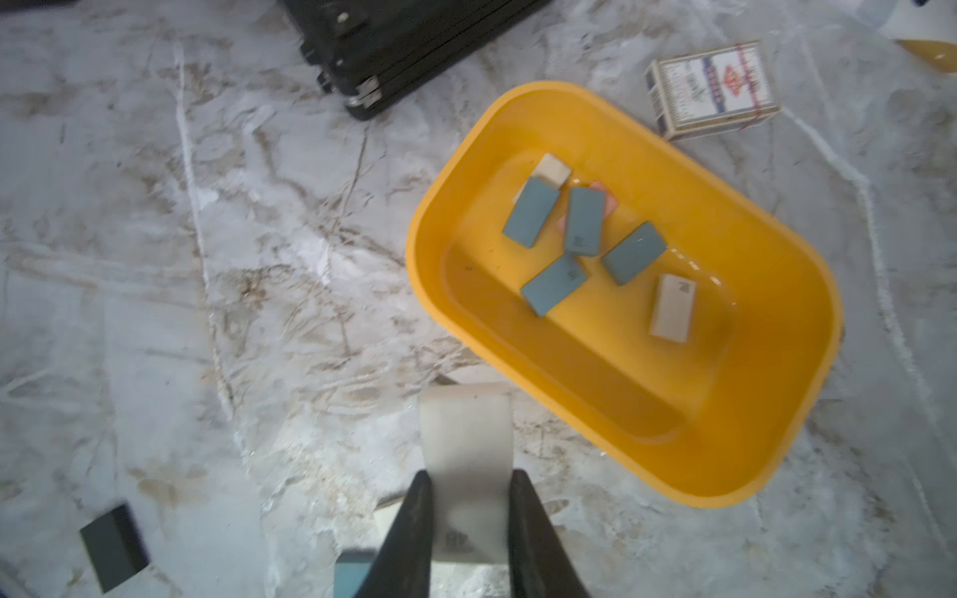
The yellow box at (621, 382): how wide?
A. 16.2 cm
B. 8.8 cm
A. 16.2 cm
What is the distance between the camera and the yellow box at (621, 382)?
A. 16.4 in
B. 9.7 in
B. 9.7 in
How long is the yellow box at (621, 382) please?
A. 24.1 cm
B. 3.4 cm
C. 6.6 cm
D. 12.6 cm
A. 24.1 cm
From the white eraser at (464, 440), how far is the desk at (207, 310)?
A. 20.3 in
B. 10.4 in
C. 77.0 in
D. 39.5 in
B. 10.4 in
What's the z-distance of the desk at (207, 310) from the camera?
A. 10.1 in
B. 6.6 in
A. 10.1 in
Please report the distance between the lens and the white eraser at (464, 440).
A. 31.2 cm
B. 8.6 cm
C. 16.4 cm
B. 8.6 cm
